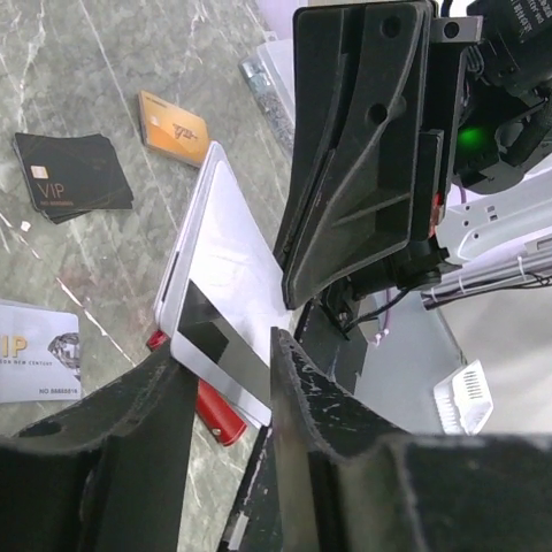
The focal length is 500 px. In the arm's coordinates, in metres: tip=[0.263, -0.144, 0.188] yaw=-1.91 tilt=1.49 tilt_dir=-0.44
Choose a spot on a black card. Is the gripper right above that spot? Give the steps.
Black card: pixel (70, 166)
Where the gripper would land: (233, 337)
Error right in the image ≈ 0.013 m (measured parallel to the ground, though from here the point appears left of the landing spot)
Error up in the image ≈ 0.187 m
Image right, in the arm's axes = (cos(yaw), sin(yaw)) = (cos(-1.91), sin(-1.91)) = (-0.333, -0.943)
Image up, in the arm's axes = (-sin(yaw), cos(yaw)) = (0.943, -0.333)
Move = error right × image right + error up × image up = 0.013 × (-0.333, -0.943) + 0.187 × (0.943, -0.333) = (0.172, -0.075) m
Target = tip + move = (0.263, -0.144) + (0.172, -0.075) = (0.435, -0.219) m
Distance to move = √(0.172² + (-0.075)²) = 0.188 m
Lined up (within 0.02 m)? 0.188 ≥ 0.02, so no
